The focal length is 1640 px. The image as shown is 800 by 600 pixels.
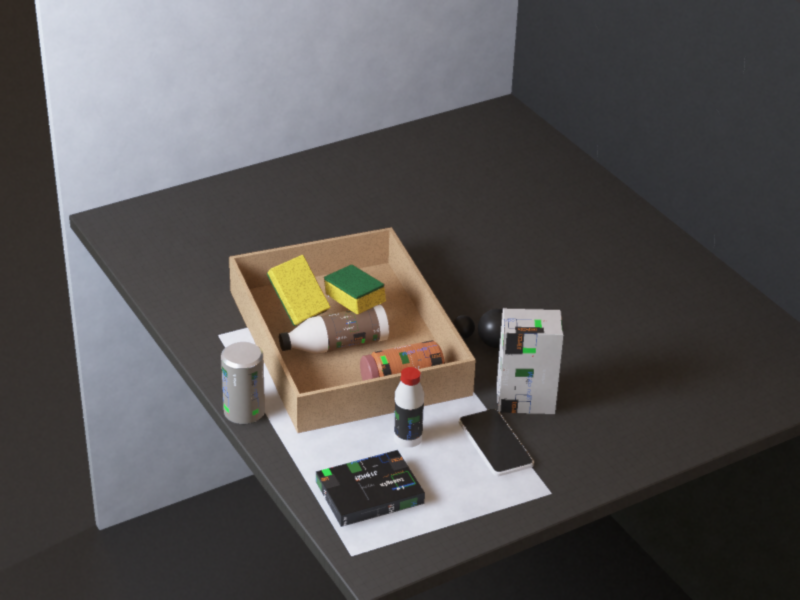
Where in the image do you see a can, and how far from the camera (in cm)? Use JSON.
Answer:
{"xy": [243, 382], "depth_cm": 255.4}

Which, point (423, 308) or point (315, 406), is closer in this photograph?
point (315, 406)

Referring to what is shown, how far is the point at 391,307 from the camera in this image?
2.865m

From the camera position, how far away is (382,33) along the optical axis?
3230mm

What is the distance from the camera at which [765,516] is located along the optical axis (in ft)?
10.250

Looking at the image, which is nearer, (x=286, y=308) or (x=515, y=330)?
(x=515, y=330)

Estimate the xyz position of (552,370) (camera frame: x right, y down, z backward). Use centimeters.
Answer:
(24.2, 11.2, -259.6)

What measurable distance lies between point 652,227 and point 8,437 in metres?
1.614

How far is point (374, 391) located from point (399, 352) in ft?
0.302

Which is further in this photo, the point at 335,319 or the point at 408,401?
the point at 335,319

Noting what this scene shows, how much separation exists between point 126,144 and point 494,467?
1.005 meters

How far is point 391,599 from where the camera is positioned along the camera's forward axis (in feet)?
7.669

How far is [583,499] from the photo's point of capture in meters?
2.492

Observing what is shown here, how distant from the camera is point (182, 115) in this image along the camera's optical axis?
3.089m

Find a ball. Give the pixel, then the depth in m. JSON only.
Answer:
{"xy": [464, 326], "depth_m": 2.779}

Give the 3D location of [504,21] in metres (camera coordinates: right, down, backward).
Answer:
(0.215, -0.574, -3.377)

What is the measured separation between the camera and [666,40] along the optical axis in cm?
297.0

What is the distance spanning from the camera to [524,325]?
257.0cm

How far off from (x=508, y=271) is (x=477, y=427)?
44.8 centimetres
